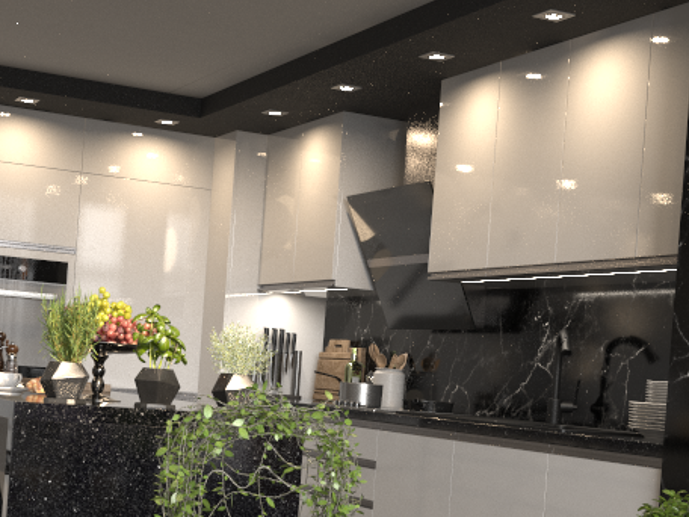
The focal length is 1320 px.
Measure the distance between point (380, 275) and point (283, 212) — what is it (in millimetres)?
832

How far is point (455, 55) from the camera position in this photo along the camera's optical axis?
521 cm

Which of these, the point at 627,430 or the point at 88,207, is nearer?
the point at 627,430

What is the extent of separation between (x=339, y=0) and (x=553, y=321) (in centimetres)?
157

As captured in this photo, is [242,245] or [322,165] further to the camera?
[242,245]

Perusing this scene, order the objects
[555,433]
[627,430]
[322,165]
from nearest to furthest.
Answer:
1. [555,433]
2. [627,430]
3. [322,165]

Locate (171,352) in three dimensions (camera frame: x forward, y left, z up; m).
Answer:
(3.94, 0.52, -0.28)

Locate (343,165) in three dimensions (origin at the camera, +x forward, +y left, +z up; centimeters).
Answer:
(638, 1, 44)

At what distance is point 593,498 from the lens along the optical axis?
13.7ft

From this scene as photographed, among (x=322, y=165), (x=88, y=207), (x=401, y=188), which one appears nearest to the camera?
(x=401, y=188)

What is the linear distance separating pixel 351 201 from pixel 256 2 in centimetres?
148

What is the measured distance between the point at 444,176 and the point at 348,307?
1676 mm

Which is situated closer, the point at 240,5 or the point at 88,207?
the point at 240,5

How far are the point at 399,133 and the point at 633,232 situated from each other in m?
2.26

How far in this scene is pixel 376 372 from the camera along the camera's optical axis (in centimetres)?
635

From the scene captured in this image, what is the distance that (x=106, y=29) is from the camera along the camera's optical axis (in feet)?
18.2

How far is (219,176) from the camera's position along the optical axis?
23.7 ft

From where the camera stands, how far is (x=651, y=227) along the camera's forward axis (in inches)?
172

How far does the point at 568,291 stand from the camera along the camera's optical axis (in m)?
5.39

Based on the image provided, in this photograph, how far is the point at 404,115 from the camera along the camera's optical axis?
253 inches

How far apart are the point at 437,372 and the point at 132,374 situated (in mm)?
1789

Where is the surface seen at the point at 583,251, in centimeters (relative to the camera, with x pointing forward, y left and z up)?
(466, -83, 2)

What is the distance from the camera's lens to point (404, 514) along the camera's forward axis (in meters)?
5.17
